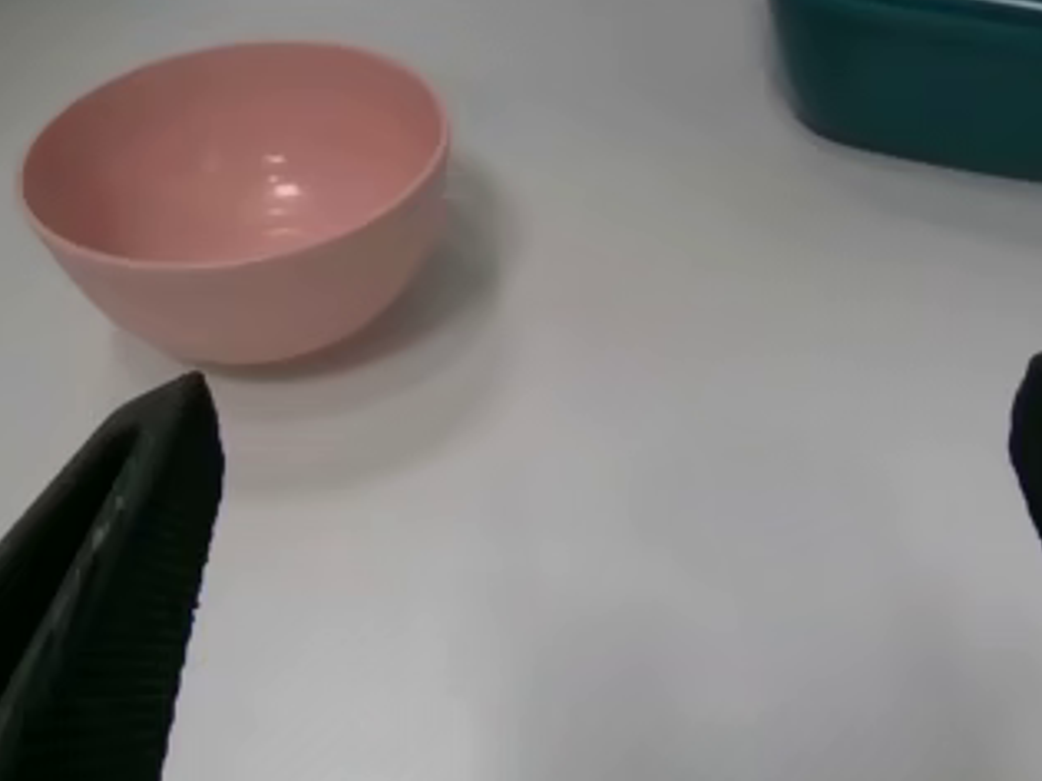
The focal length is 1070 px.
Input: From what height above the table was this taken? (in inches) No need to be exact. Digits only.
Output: 10
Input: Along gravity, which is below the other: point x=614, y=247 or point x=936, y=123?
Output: point x=614, y=247
